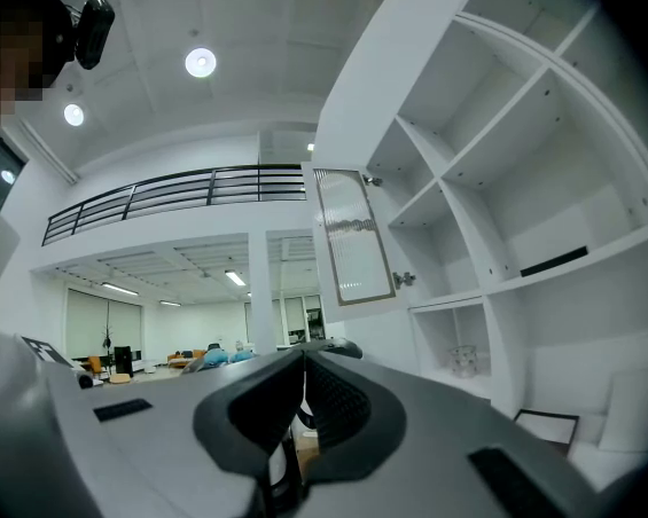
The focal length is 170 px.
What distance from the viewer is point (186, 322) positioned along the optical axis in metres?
4.412

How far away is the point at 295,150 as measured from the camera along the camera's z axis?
3.529m

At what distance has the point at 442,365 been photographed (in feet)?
1.675

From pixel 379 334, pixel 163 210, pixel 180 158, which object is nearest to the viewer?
pixel 379 334

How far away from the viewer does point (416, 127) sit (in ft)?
1.666

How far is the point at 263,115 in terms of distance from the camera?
2.632 meters

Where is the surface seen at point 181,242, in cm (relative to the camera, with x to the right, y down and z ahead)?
(-180.7, -23.6, 180.7)

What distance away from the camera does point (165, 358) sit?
3869mm

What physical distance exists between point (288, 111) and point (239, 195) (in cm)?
197.4

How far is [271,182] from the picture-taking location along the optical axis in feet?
8.241

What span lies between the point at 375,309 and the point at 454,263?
39.0 cm

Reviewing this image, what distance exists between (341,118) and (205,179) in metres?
2.126

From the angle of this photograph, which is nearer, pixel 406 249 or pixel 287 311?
pixel 406 249

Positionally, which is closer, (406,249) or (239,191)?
(406,249)

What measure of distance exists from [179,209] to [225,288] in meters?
2.719

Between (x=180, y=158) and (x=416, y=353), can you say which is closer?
(x=416, y=353)

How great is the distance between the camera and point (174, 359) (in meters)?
3.930

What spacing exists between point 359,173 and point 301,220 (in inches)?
59.07

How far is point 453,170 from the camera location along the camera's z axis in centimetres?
38.0

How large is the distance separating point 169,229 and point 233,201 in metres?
0.983

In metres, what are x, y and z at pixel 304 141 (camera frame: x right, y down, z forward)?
(-0.380, -2.550, 3.365)

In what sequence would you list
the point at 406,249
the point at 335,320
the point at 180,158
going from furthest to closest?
the point at 180,158, the point at 406,249, the point at 335,320

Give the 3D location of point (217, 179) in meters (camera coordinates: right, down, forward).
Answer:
(-1.619, -1.258, 2.276)
